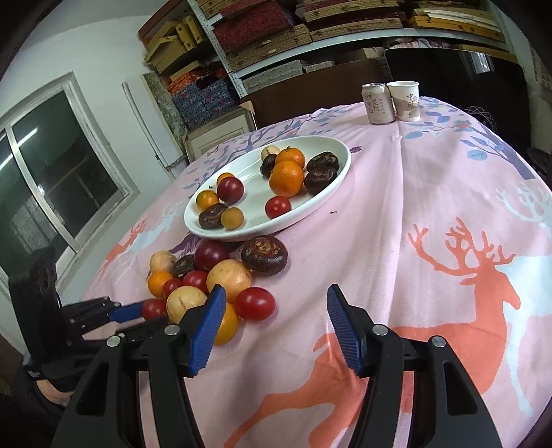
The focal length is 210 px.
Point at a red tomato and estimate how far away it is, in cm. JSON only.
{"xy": [255, 304], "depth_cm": 16.0}
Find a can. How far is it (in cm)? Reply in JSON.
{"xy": [376, 95], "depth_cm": 33.4}
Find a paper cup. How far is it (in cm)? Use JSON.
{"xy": [405, 92], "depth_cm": 29.3}
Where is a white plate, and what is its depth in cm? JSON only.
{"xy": [246, 167], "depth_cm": 39.5}
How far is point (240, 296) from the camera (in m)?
0.165
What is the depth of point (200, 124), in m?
1.470
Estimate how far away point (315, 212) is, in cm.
24.1
